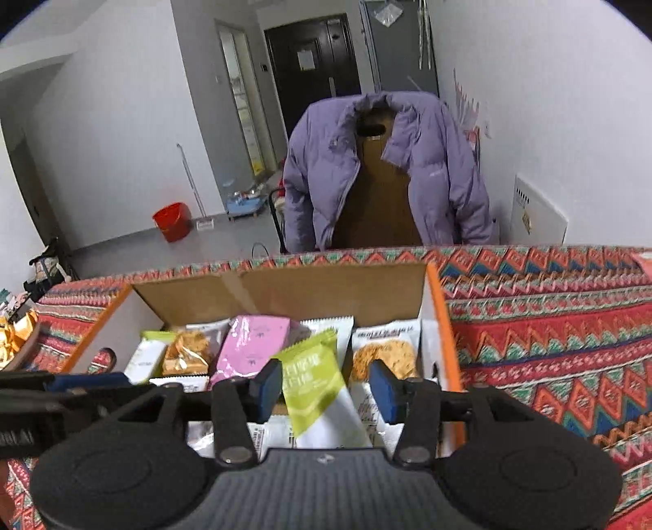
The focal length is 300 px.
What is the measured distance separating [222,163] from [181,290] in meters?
2.62

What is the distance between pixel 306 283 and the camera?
0.26m

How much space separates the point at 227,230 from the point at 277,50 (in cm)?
296.1

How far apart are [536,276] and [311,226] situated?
904 mm

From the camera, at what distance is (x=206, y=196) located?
2481 millimetres

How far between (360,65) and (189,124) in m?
2.61

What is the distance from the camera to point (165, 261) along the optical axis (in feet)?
7.38

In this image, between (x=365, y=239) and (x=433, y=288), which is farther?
(x=365, y=239)

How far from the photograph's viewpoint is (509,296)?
0.904ft

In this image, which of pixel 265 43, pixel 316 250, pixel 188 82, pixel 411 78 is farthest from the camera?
pixel 265 43

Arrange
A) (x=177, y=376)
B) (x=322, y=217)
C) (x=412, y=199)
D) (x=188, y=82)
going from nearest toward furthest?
1. (x=177, y=376)
2. (x=412, y=199)
3. (x=322, y=217)
4. (x=188, y=82)

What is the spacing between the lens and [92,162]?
225.2cm

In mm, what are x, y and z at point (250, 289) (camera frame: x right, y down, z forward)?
(-72, -4, 278)

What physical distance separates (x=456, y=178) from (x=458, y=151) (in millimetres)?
85

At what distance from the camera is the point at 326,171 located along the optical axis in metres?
0.88

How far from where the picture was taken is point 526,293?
10.72 inches

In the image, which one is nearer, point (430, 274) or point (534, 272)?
point (430, 274)

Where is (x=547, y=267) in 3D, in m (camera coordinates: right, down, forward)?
(0.268, -0.033, 0.299)

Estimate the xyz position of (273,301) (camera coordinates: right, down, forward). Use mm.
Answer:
(-51, 7, 281)

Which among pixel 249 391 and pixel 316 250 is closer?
pixel 249 391

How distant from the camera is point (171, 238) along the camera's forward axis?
249.3 cm

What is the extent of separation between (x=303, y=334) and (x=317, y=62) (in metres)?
4.42

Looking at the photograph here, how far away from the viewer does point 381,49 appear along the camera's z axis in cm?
186.0
